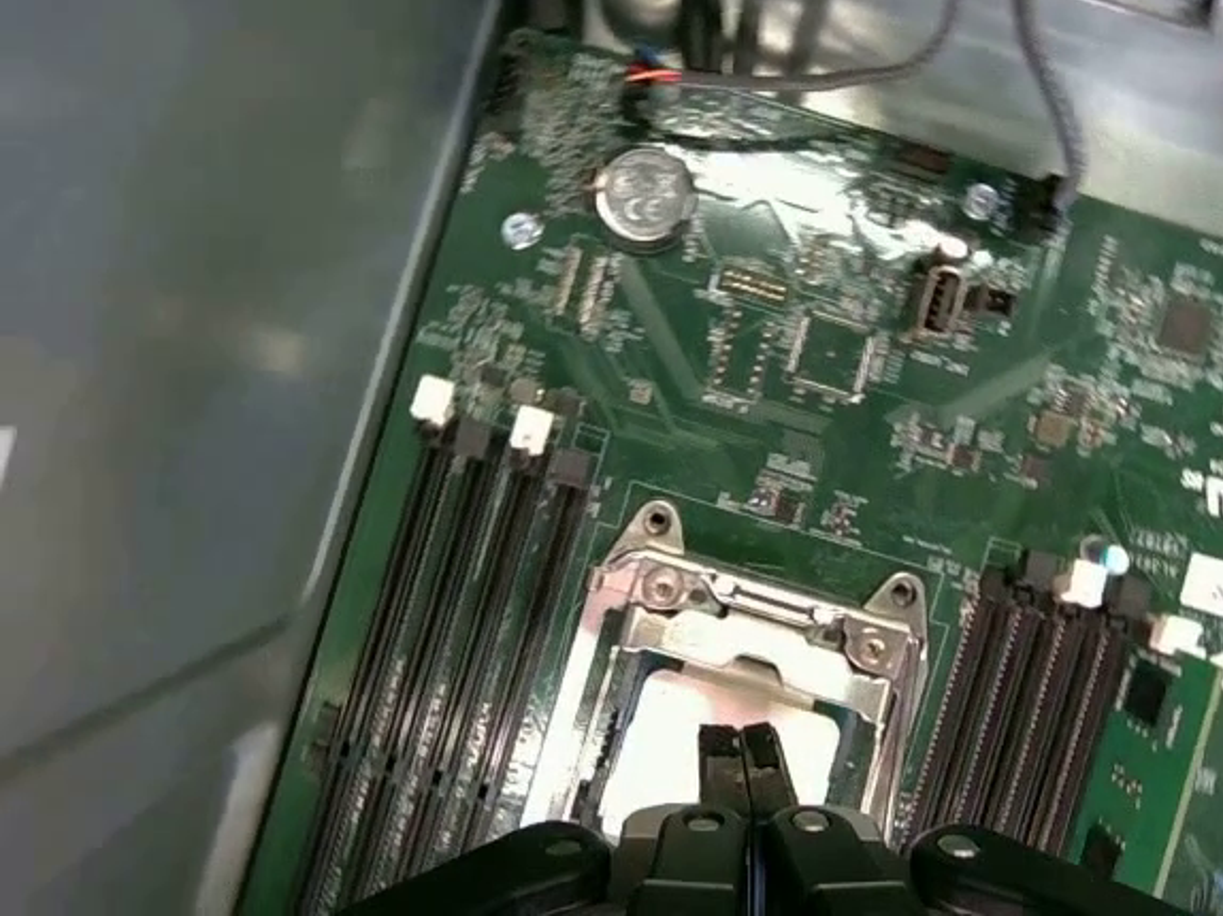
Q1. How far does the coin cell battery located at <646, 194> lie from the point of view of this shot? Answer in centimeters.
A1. 17.9

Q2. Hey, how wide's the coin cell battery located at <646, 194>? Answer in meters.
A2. 0.021

